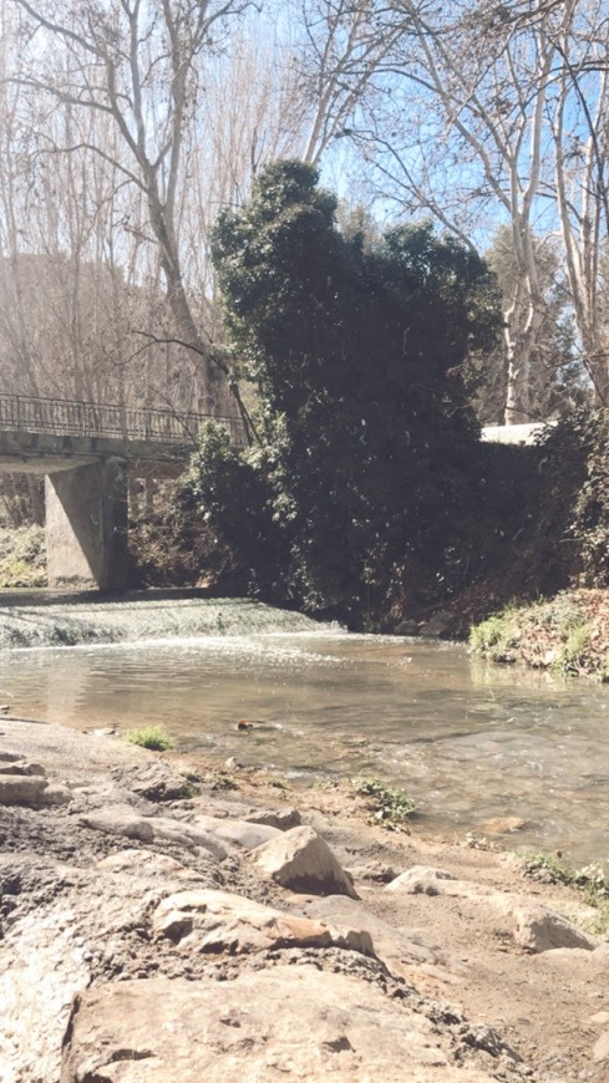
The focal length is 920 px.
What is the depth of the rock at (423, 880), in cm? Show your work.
Edge pixels: (392, 879), (450, 881)
True size: about 24.2 cm
Apparent size = sqrt((450 - 392)^2 + (881 - 879)^2) = 58 px
Distance = focal length * true size / apparent size = 920 * 24.2 / 58 = 383.9 cm
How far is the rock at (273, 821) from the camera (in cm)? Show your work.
Edge pixels: (245, 821), (301, 819)
True size: about 27.5 cm
Apparent size = sqrt((301 - 245)^2 + (821 - 819)^2) = 56 px
Distance = focal length * true size / apparent size = 920 * 27.5 / 56 = 451.8 cm
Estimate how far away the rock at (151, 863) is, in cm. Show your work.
Edge pixels: (96, 866), (205, 876)
True size: about 32.7 cm
Apparent size = sqrt((205 - 96)^2 + (876 - 866)^2) = 109 px
Distance = focal length * true size / apparent size = 920 * 32.7 / 109 = 276.0 cm
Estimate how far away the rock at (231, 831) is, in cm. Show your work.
Edge pixels: (193, 817), (279, 835)
True size: about 37.1 cm
Apparent size = sqrt((279 - 193)^2 + (835 - 817)^2) = 88 px
Distance = focal length * true size / apparent size = 920 * 37.1 / 88 = 387.9 cm
